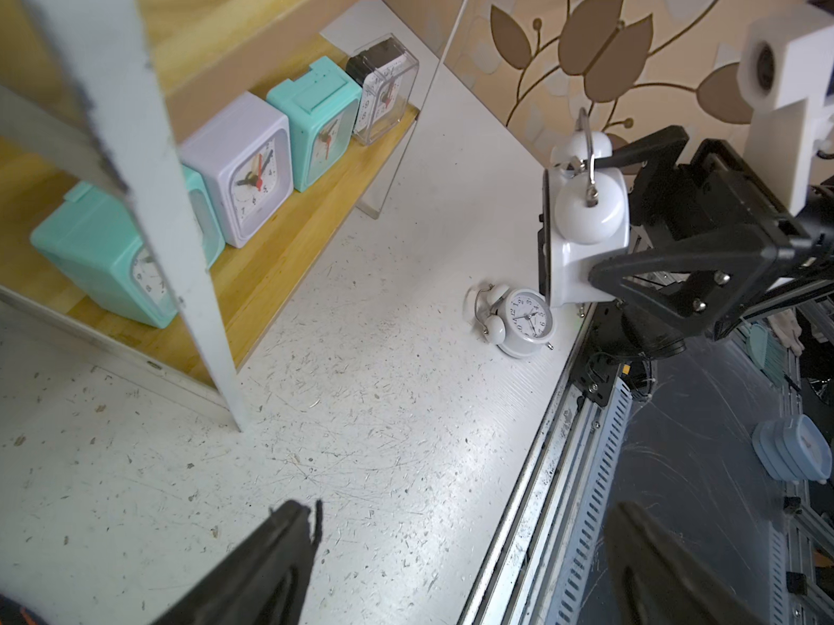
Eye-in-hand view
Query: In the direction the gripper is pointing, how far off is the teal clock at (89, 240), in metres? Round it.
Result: 0.08
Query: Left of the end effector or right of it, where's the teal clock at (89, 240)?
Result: left
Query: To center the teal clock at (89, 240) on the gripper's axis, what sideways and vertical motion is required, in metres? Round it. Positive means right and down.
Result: (-0.15, -0.05)
